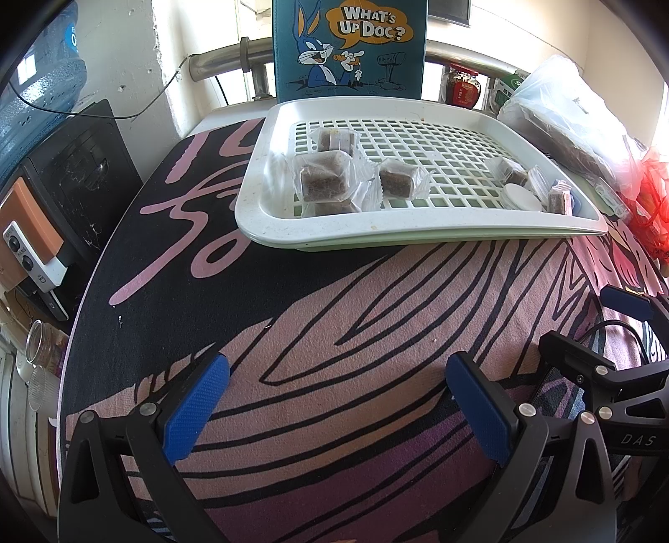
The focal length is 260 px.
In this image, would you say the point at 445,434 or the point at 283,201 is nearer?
the point at 445,434

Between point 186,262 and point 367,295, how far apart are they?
11.8cm

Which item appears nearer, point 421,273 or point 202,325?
point 202,325

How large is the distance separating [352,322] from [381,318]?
0.049 feet

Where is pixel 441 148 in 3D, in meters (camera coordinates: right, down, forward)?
(0.111, -0.137, 0.227)

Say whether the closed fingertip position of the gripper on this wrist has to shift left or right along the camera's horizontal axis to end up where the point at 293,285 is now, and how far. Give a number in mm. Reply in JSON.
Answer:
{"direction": "left", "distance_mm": 23}

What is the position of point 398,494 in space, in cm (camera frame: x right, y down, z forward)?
(2.6, 8.9, 7.6)

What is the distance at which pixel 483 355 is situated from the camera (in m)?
0.113

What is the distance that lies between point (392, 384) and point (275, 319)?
6.6cm

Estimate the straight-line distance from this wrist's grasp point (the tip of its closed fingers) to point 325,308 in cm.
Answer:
2.1

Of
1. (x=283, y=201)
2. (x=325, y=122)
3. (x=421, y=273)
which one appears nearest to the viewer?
(x=421, y=273)

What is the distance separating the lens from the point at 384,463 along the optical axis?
0.086m

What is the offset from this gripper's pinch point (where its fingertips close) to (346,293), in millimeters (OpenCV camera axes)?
(6, -28, 6)

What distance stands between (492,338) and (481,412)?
6.1cm

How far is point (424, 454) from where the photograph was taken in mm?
87

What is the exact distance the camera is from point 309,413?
0.100 metres

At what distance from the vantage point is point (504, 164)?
0.601 feet

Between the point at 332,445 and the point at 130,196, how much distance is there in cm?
44.1

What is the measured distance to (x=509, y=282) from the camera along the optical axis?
0.140 metres

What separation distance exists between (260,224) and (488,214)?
0.120 m

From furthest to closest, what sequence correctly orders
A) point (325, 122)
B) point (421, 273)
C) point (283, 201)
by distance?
1. point (325, 122)
2. point (283, 201)
3. point (421, 273)

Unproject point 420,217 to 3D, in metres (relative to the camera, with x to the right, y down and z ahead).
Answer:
(0.040, -0.030, 0.116)

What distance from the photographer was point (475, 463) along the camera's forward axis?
8.1cm

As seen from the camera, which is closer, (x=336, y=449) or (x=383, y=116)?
(x=336, y=449)

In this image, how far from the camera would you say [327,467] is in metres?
0.085

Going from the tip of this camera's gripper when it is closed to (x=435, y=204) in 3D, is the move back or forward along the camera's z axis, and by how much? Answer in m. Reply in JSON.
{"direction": "forward", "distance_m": 0.036}

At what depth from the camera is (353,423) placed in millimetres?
97
